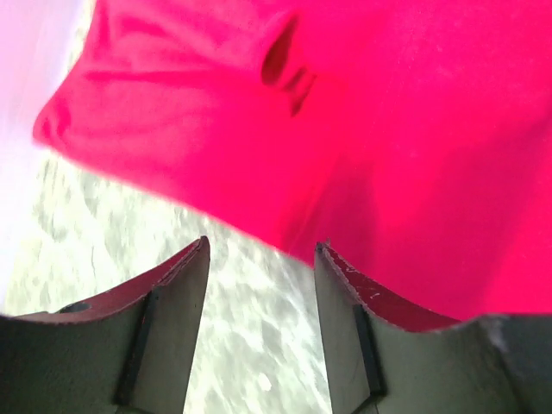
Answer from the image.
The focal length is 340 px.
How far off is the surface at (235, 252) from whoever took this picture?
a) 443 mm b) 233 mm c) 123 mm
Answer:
b)
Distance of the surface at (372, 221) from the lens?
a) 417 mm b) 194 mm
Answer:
b)
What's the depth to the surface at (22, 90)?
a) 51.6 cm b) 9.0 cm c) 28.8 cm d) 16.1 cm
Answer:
c)
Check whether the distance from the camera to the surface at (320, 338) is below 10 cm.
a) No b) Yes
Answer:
a)
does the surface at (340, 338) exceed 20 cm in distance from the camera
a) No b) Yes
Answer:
a)
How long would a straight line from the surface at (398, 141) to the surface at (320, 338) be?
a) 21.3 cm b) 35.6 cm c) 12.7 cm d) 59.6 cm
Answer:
c)
